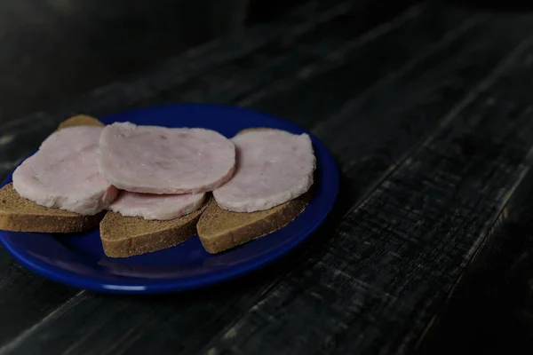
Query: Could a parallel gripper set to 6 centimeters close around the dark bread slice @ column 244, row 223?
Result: no
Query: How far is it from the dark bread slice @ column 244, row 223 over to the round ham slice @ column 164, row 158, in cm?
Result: 9.1 centimeters
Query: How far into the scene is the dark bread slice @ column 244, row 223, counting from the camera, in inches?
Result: 23.5 inches
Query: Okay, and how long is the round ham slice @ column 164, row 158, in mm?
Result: 102 millimeters
